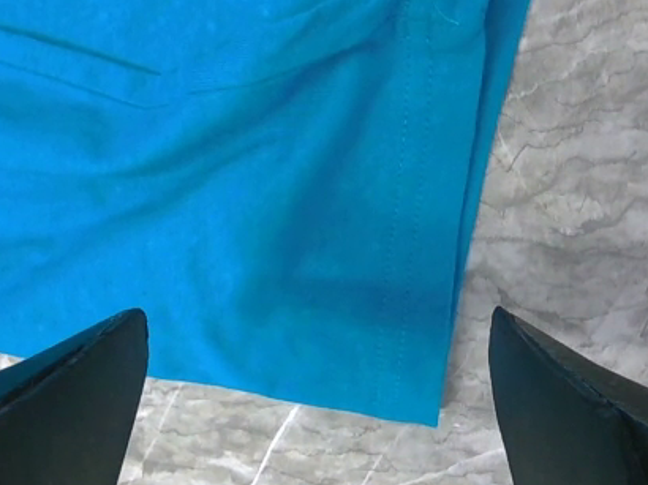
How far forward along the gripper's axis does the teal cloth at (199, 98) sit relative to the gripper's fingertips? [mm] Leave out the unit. 74
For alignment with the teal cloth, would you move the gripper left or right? left
